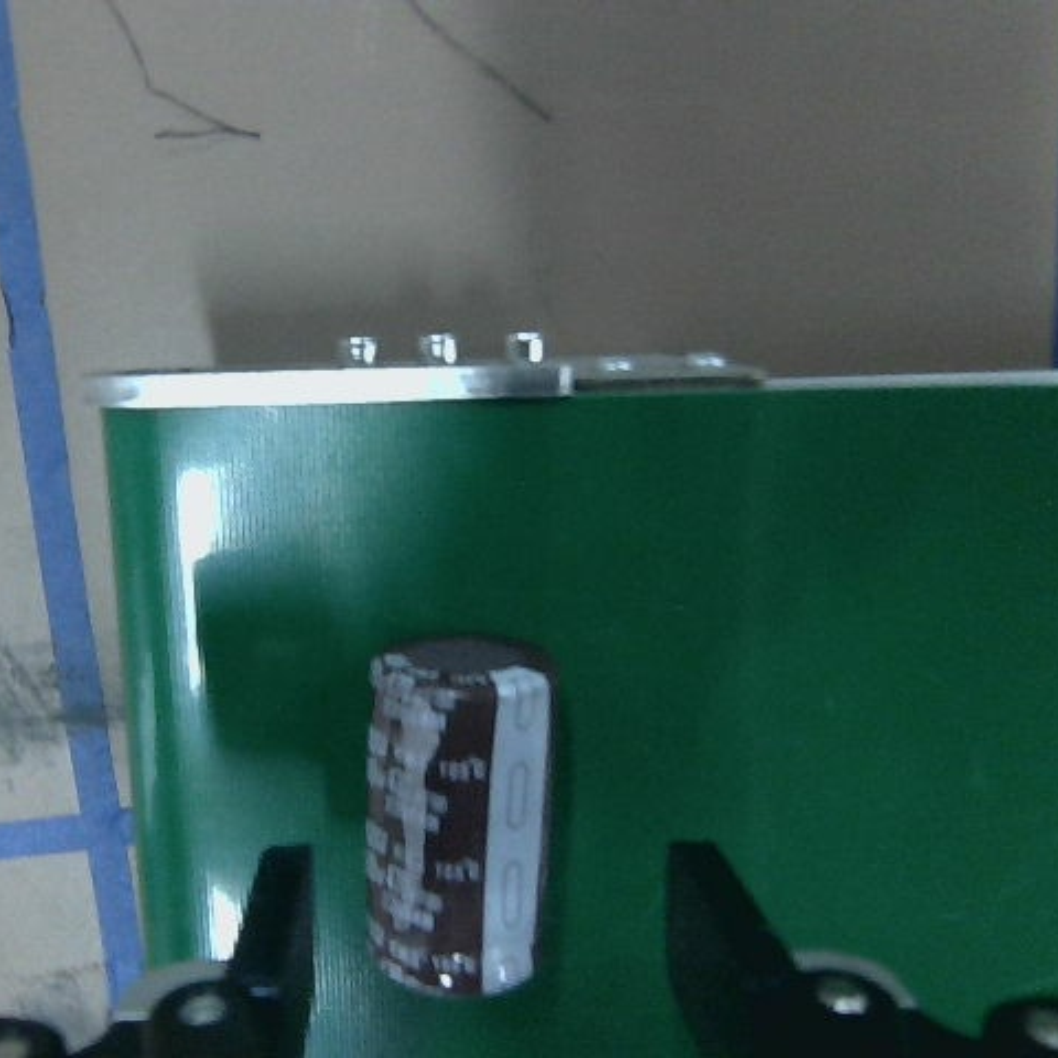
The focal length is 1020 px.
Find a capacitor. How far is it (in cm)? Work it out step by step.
Position in the image: (461, 715)
Opposite edges: (451, 992), (464, 638)
Apparent span = √((464 − 451)² + (992 − 638)²) = 354 px
Real span ≈ 6.4 cm
Distance = focal length × real span ÷ apparent span = 1020 × 6.4 ÷ 354 = 18.4 cm
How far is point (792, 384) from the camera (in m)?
0.18
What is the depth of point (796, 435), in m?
0.18
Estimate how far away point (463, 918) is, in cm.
18.0
